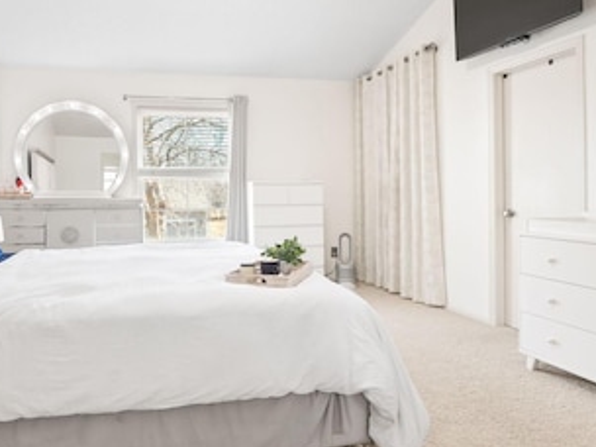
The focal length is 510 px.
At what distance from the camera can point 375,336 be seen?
6.41ft

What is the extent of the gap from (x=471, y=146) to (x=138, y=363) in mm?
3412

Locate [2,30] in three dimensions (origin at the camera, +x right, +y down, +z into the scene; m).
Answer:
(-2.60, -1.70, 4.03)

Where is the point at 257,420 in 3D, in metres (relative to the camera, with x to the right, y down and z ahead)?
(-0.16, 0.70, 1.87)

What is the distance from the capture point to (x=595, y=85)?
3210mm

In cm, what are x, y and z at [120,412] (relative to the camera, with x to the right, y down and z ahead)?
(-60, 63, 169)

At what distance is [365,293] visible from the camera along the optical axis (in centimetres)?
533

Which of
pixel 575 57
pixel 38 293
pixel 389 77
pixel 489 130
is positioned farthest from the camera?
pixel 389 77

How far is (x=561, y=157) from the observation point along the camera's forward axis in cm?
352

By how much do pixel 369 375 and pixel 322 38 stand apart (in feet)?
12.7

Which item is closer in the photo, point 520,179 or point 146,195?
point 520,179

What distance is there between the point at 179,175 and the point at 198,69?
3.82ft

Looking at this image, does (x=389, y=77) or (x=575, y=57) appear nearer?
(x=575, y=57)

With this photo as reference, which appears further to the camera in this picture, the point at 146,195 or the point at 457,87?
the point at 146,195

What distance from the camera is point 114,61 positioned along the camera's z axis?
188 inches

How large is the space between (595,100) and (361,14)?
85.3 inches

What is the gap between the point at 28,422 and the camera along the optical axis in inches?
62.7

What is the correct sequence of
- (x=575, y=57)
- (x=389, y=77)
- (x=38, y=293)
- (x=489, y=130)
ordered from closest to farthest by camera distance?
(x=38, y=293) < (x=575, y=57) < (x=489, y=130) < (x=389, y=77)

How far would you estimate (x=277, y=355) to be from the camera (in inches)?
71.3

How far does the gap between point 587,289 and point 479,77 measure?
1980 mm

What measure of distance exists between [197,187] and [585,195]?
11.9 feet

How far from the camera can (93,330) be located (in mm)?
1598

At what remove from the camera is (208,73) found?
5341 millimetres
